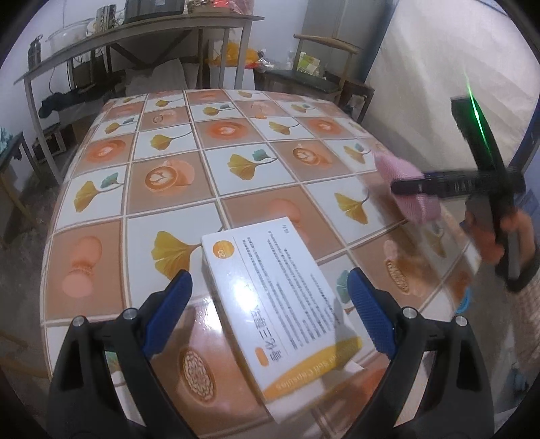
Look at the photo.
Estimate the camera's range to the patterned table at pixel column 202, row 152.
25.6 centimetres.
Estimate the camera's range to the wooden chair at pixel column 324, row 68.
141.9 centimetres.
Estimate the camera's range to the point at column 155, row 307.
7.5 centimetres.
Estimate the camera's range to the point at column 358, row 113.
144.2 centimetres.
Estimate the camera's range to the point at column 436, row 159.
110.2 centimetres.
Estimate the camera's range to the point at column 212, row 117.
33.6 centimetres.
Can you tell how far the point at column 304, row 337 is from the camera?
10.2 centimetres.
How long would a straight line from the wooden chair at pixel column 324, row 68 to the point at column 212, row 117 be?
163.6 centimetres.
